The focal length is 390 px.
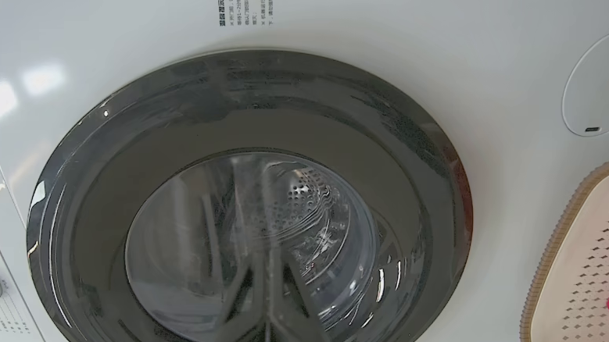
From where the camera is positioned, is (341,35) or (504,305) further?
(504,305)

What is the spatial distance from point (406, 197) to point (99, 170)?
312 millimetres

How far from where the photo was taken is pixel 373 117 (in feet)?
1.25

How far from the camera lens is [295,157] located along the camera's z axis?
40.6 centimetres

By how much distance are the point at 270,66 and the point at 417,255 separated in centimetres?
27.7

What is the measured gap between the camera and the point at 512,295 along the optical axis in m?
0.57

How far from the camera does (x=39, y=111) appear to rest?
0.35m

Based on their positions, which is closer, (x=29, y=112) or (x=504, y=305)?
(x=29, y=112)

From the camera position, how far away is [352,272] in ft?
1.62

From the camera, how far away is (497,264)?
0.54 metres

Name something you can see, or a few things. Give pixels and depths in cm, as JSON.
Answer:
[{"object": "basket", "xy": [593, 322], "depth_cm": 49.1}]

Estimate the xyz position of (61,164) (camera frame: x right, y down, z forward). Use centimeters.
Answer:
(-21.7, -0.7, 32.6)

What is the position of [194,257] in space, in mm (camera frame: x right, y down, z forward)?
(-139, 109, 465)

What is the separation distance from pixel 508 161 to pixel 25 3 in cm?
51.7

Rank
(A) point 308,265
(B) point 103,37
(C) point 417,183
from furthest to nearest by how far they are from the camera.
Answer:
(A) point 308,265
(C) point 417,183
(B) point 103,37

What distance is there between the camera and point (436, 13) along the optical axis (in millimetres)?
399

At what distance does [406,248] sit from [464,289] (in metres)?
0.16

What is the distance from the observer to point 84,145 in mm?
327
